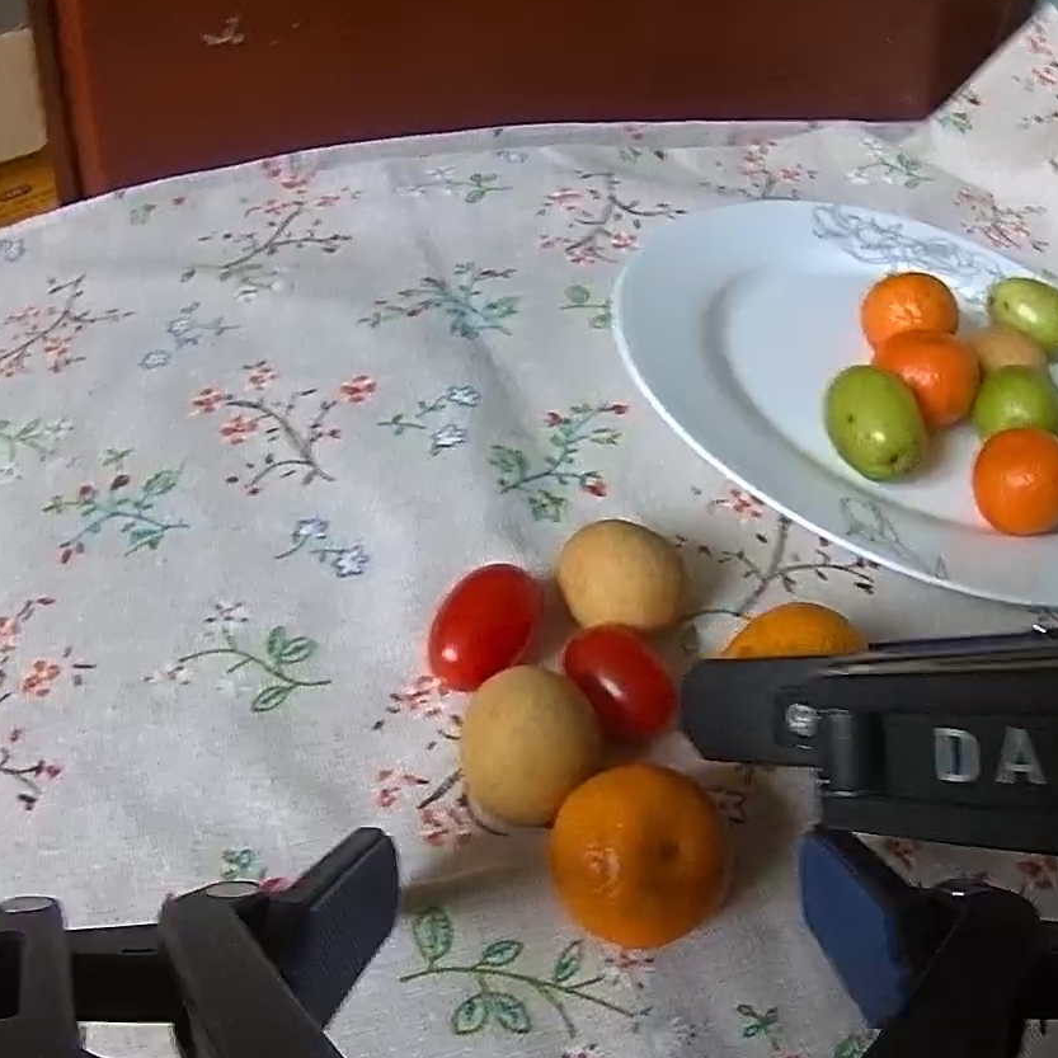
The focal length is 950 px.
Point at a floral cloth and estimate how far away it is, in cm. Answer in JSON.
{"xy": [99, 515], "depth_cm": 22.0}
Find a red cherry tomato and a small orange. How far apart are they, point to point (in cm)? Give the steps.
Red cherry tomato: pixel (480, 629), depth ≈ 19.3 cm
Small orange: pixel (636, 847), depth ≈ 15.5 cm
Offset across the image ≈ 4.7 cm
Depth offset = 19.3 − 15.5 = 3.8 cm
Distance = √(offset across the image² + depth offset²) = √(4.7² + 3.8²) = 6.0 cm
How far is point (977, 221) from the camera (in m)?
0.385
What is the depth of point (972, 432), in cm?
26.9
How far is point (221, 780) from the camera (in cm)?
17.9
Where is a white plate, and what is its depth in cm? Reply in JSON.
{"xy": [734, 309], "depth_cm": 29.6}
